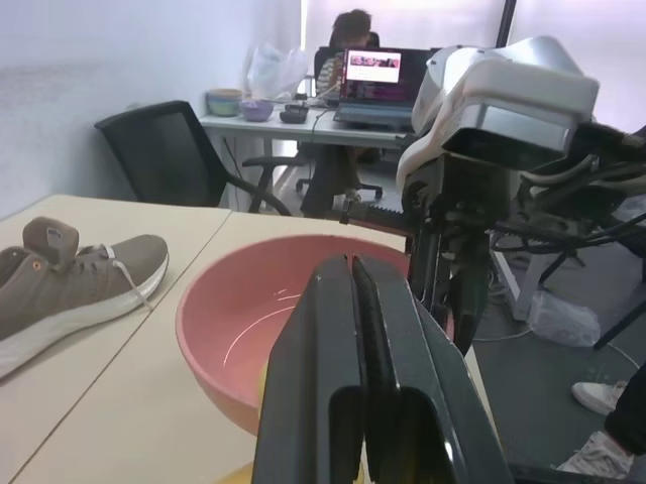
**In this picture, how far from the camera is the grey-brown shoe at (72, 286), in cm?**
41.5 centimetres.

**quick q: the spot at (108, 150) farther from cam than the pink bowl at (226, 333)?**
Yes.

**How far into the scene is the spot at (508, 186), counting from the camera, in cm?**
20.2 centimetres.

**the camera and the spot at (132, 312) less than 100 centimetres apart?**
Yes.

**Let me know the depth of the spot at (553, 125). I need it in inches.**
5.3 inches.

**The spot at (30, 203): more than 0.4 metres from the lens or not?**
Yes.

